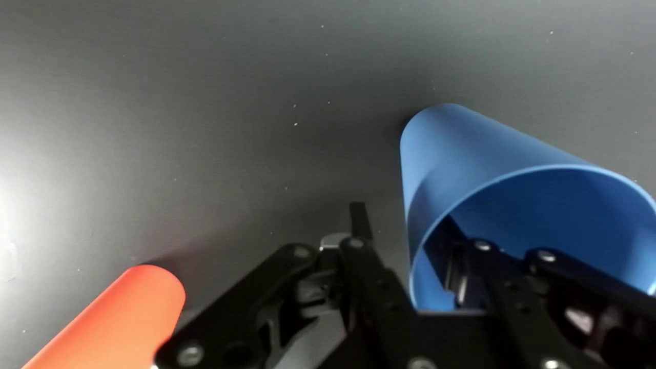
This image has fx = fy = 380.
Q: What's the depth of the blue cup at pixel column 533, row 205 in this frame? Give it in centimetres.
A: 20.1 cm
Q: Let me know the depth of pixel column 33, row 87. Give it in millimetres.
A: 267 mm
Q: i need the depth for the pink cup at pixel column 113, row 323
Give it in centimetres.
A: 26.3 cm
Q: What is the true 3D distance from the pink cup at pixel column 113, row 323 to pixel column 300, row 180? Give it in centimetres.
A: 16.6 cm
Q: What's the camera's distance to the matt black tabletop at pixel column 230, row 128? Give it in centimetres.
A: 27.5 cm
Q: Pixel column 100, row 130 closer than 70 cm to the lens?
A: yes
